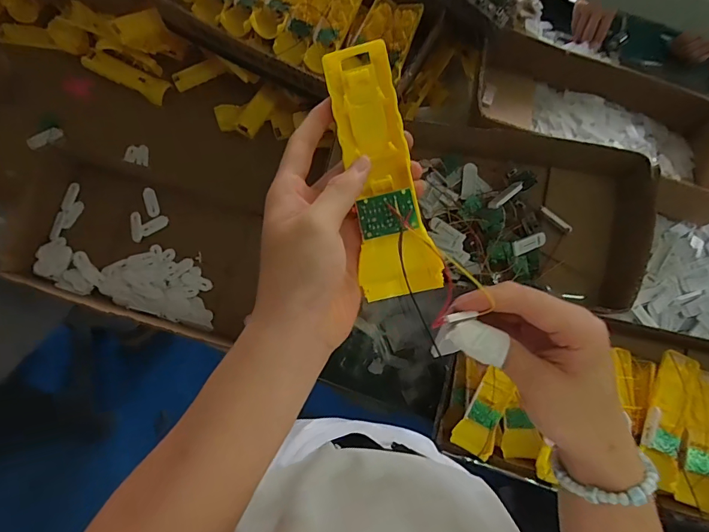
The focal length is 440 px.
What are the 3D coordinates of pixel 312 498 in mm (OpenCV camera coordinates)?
(-30, 170, 317)

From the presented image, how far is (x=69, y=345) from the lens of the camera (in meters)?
1.253

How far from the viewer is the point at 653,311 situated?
671mm

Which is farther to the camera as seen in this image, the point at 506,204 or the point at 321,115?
the point at 506,204

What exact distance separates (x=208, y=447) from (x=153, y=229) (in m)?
0.555

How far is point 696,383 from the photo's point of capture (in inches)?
22.10

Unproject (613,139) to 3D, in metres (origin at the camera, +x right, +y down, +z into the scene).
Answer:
(0.425, -0.207, 0.719)

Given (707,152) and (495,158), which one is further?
(707,152)

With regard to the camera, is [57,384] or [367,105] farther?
[57,384]

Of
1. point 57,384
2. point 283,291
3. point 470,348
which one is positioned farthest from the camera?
point 57,384

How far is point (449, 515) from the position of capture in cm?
31.5

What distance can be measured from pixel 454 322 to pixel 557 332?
0.060m

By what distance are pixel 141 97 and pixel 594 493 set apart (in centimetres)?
89.8

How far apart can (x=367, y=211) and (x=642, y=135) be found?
692 mm

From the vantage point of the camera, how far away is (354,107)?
0.288 m

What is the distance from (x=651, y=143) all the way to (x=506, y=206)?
329mm

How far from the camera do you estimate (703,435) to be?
0.544 m

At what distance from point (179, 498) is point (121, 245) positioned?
1.825 ft

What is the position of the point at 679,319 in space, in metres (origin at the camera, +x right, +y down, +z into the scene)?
(0.516, 0.085, 0.696)

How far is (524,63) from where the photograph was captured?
75.8 centimetres

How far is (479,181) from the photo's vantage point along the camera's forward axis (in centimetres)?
65.0

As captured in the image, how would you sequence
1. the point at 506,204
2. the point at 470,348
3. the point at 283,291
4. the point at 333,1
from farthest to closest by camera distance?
1. the point at 333,1
2. the point at 506,204
3. the point at 470,348
4. the point at 283,291

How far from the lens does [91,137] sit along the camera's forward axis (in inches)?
30.25
